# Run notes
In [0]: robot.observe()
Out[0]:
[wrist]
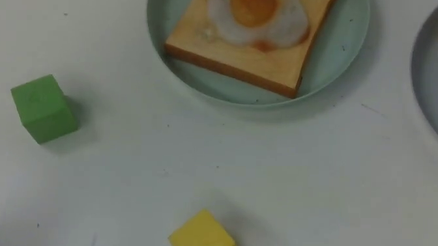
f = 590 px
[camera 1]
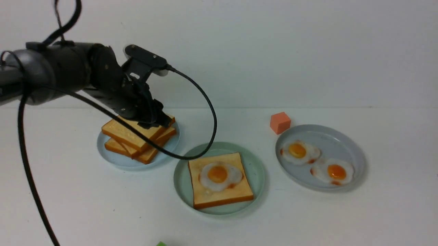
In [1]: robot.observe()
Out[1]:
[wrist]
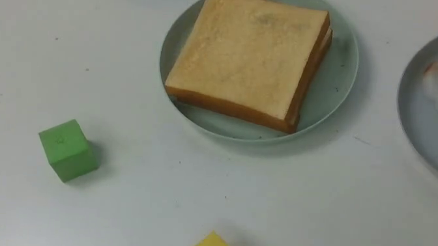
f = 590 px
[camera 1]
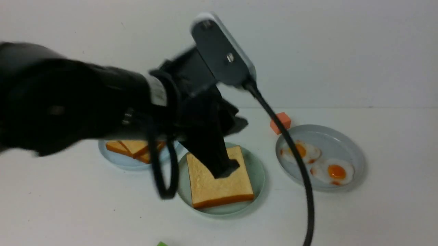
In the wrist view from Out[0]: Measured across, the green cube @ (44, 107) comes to 4.0 centimeters.
